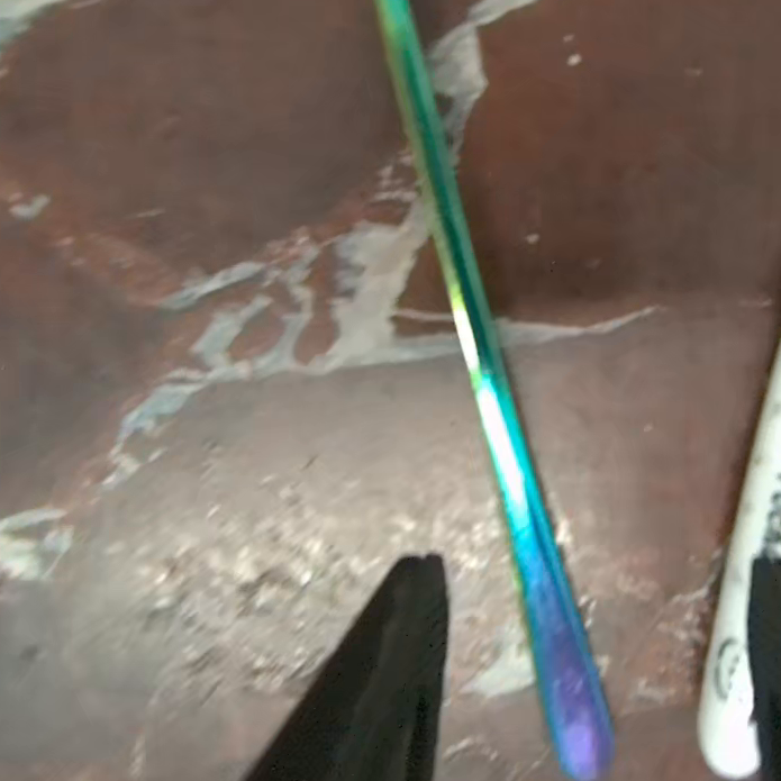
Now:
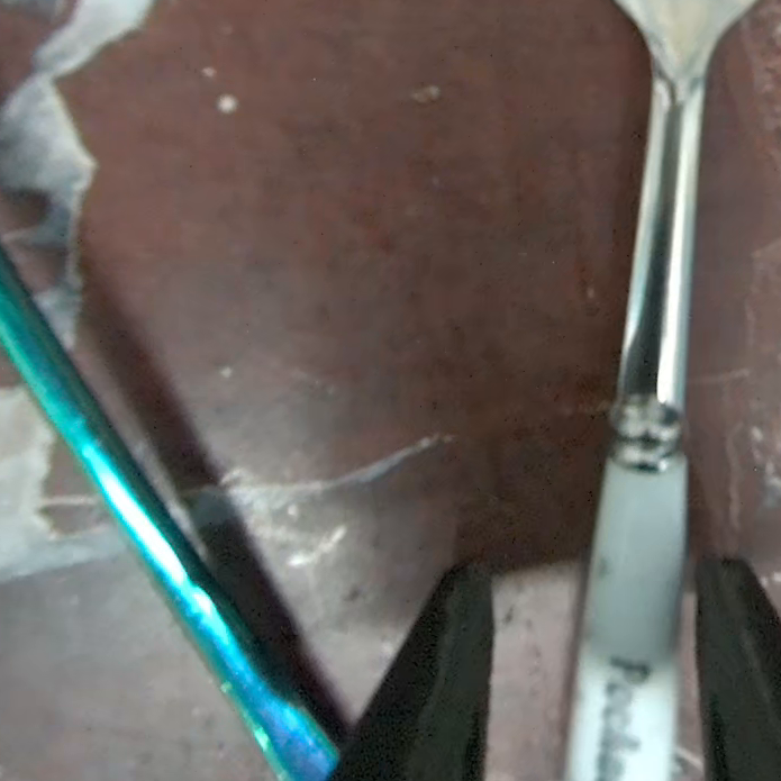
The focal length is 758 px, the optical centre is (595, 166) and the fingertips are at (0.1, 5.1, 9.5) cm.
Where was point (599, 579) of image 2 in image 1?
[773, 417]
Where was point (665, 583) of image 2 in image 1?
out of view
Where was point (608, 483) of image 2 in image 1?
out of view
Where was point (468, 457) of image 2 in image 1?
[674, 326]
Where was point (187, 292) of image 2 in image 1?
[521, 179]
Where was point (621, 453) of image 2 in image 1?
out of view
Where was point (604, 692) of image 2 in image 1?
[770, 499]
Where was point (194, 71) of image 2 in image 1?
[560, 35]
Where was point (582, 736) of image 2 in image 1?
[747, 536]
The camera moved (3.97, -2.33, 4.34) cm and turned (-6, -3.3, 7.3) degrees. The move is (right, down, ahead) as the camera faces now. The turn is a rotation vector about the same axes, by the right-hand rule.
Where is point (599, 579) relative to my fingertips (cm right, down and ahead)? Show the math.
Match in image 1: (773, 417)
Lens distortion: small
Without the rotation = (773, 417) rotated by (6, 3.3, -7.3) degrees = (840, 308)
Parallax in y = 308 - 579 = -271 px
Pixels from centre = 308 - 166 = 142 px
Depth = (focal length * move down - pixels from centre * move ahead) / parallax = (758 * (-2.33) - 142 * 4.34) / (-271) = (-1766.14 - 616.28) / (-271) = -2382.42 / (-271) = 8.8 cm
Right of the camera: about 0.1 cm
Down from the camera: about 4.5 cm
Offset = (right, down, depth) - fingertips = (0.1, 4.5, 8.8) - (0.1, 5.1, 9.5) = (0.0, -0.6, -0.7) cm
Between the fingers? yes
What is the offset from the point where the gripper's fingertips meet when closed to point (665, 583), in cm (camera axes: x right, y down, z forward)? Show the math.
Match in image 1: out of view, so can't triangulate
Depth: about 8.5 cm
Right of the camera: about 0.8 cm
Down from the camera: about 4.4 cm
Offset = (right, down, depth) - fingertips = (0.8, 4.4, 8.5) - (0.1, 5.1, 9.5) = (0.7, -0.7, -1.0) cm
Between the fingers? maybe
